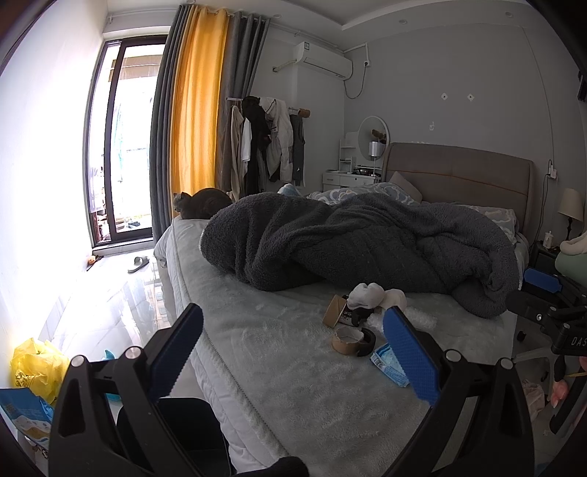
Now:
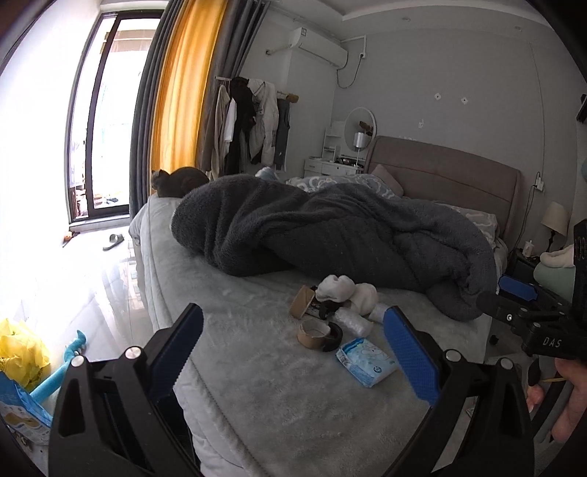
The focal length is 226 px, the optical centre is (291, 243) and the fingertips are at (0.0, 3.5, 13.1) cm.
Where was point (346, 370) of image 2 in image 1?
[381, 372]
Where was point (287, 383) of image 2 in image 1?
[325, 388]
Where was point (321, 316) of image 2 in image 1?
[354, 323]
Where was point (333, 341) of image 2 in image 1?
[367, 346]
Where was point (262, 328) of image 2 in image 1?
[297, 338]
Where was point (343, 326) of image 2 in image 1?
[375, 331]
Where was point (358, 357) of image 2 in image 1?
[392, 359]
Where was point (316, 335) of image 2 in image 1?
[350, 341]
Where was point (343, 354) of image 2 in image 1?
[377, 357]
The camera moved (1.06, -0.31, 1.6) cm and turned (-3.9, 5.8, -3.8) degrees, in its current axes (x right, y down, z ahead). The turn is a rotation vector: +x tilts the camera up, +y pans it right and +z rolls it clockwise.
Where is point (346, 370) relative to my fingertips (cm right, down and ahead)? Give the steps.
In image 1: (381, 372)
Lens distortion: too large to triangulate
Estimated depth ≈ 25.4 cm
Right of the camera ≈ 7.1 cm
Down from the camera ≈ 16.5 cm
From the fingertips = (right, down, depth) − fingertips = (7.1, 16.5, 25.4) − (0.0, 3.5, 13.1) = (7.1, 13.0, 12.3) cm
Would closing now pinch that exact spot? no
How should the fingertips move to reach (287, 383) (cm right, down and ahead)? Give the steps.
In image 1: (325, 388)
Lens distortion: too large to triangulate
Estimated depth ≈ 22.7 cm
Right of the camera ≈ -0.4 cm
Down from the camera ≈ 16.3 cm
From the fingertips = (right, down, depth) − fingertips = (-0.4, 16.3, 22.7) − (0.0, 3.5, 13.1) = (-0.4, 12.8, 9.6) cm
Would closing now pinch that exact spot? no
